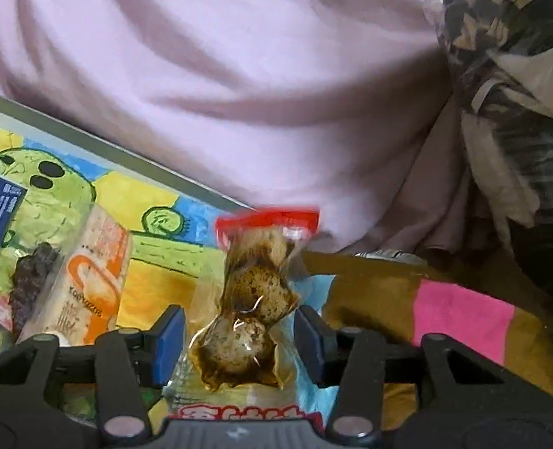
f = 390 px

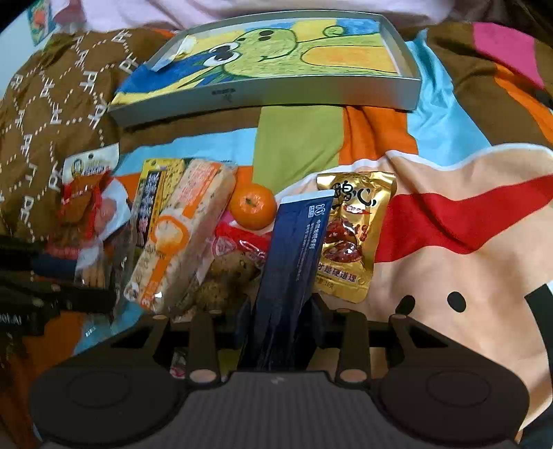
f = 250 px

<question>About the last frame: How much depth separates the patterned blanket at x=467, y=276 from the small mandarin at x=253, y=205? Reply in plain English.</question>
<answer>The distance from the camera to the small mandarin at x=253, y=205 minus the distance to the patterned blanket at x=467, y=276 comes out to 0.064 metres.</answer>
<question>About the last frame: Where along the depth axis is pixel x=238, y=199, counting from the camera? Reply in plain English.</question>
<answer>In camera coordinates, pixel x=238, y=199 has a depth of 0.195 metres.</answer>
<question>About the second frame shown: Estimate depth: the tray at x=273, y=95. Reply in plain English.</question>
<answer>The camera sees the tray at x=273, y=95 at a depth of 0.213 metres.</answer>
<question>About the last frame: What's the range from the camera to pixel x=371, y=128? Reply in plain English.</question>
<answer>Pixel x=371, y=128 has a depth from the camera of 0.205 metres.</answer>
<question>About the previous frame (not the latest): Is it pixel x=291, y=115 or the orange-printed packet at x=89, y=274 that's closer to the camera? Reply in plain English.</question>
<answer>Comparing pixel x=291, y=115 with the orange-printed packet at x=89, y=274, the nearer to the camera is the orange-printed packet at x=89, y=274.</answer>
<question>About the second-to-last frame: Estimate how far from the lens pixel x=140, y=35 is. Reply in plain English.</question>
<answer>The range from the camera to pixel x=140, y=35 is 0.330 metres.</answer>
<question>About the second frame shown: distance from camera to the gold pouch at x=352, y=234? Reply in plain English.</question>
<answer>Judging by eye, the gold pouch at x=352, y=234 is 0.175 metres from the camera.</answer>
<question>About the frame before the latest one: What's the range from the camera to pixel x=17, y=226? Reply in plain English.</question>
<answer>From where the picture was taken, pixel x=17, y=226 is about 0.212 metres away.</answer>
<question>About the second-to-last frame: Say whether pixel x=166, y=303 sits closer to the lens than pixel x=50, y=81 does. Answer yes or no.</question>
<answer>yes</answer>
